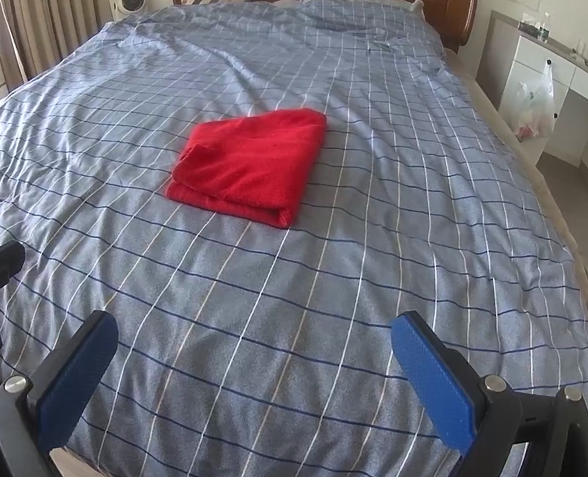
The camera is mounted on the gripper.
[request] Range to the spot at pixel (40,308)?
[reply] 28.9 cm
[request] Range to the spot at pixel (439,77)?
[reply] 88.1 cm
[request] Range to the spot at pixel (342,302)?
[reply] 33.7 cm
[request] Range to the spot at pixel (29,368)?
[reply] 25.8 cm
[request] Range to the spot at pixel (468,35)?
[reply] 138.2 cm
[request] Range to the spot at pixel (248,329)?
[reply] 30.3 cm
